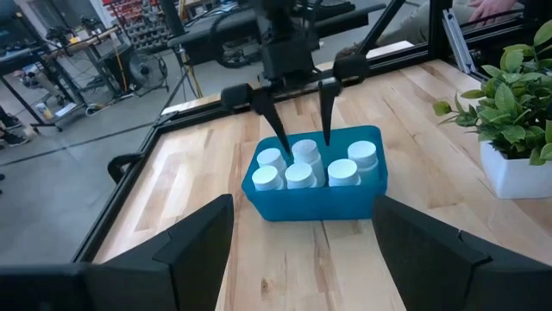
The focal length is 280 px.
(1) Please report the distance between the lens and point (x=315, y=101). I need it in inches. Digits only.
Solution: 25.6
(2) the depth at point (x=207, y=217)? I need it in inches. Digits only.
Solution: 3.3
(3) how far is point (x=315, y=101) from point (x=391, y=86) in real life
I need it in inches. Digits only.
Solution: 6.6
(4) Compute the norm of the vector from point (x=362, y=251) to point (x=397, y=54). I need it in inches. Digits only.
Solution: 21.7
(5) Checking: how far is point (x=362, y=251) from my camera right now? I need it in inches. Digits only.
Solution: 12.8
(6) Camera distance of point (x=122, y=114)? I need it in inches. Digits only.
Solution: 130.7
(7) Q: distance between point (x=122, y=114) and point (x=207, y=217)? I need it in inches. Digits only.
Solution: 148.3
